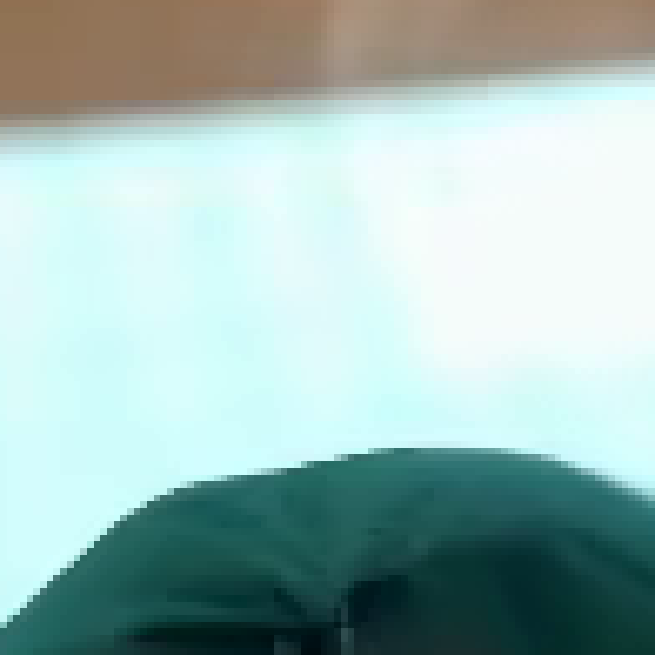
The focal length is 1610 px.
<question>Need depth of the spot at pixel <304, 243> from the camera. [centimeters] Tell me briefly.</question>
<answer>The camera sees the spot at pixel <304, 243> at a depth of 88.3 cm.</answer>
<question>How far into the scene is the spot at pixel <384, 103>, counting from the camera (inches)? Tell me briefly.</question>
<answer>The spot at pixel <384, 103> lies at roughly 37.5 in from the camera.</answer>
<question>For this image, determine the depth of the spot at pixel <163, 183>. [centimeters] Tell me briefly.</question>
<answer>In this image, the depth of the spot at pixel <163, 183> is roughly 90.0 cm.</answer>
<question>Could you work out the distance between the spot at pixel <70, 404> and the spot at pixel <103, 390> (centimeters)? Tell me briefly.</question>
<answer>The distance from the spot at pixel <70, 404> to the spot at pixel <103, 390> is 1.8 cm.</answer>
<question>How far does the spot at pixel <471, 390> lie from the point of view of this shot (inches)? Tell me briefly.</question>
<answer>Relative to the camera, the spot at pixel <471, 390> sits at a depth of 32.8 in.</answer>
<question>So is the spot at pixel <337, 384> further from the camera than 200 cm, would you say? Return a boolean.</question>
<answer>false</answer>
